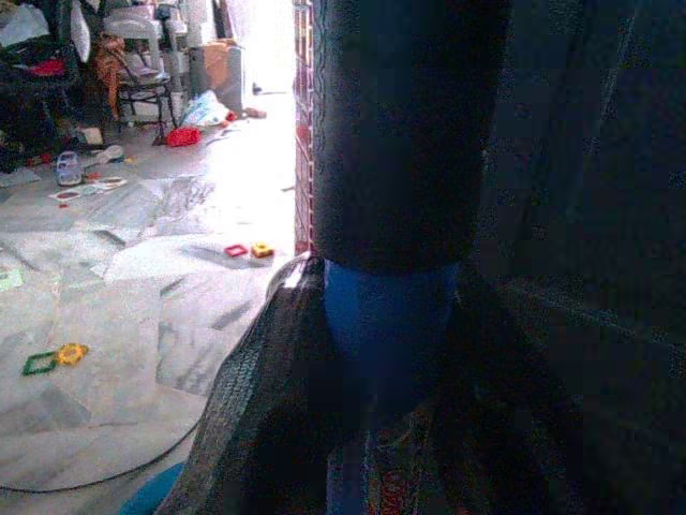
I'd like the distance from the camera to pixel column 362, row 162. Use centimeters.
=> Approximately 5.7 cm.
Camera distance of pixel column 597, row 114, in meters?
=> I'd say 0.348 m.
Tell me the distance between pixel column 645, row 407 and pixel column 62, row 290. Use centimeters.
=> roughly 151.2 cm
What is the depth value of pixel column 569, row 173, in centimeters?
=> Around 37.7 cm.
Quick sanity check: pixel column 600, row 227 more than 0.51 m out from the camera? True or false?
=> false
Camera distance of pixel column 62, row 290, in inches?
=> 54.1 in from the camera.
